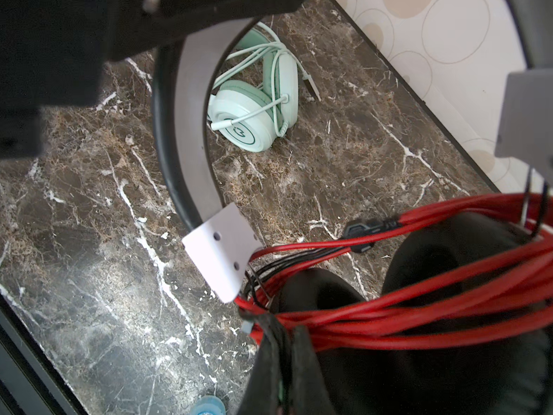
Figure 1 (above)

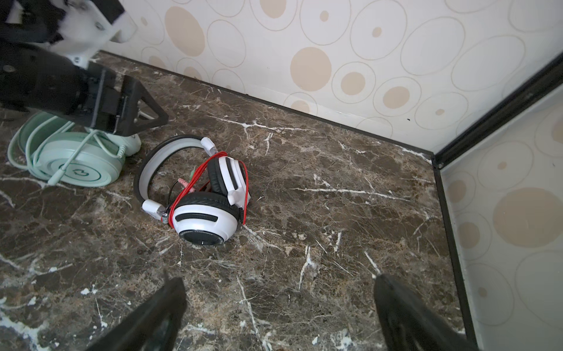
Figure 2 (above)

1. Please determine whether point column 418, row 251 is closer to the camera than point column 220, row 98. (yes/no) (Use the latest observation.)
Yes
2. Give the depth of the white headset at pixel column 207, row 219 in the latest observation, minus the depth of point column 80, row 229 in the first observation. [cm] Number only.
-6.5
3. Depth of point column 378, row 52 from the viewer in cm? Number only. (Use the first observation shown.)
47.7
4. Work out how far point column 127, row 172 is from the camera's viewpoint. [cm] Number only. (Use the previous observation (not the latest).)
36.5
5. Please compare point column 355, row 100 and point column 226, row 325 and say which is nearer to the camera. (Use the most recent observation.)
point column 226, row 325
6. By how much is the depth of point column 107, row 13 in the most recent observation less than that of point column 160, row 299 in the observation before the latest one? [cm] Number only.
11.4
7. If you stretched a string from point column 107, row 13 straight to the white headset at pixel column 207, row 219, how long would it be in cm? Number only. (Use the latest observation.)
25.9
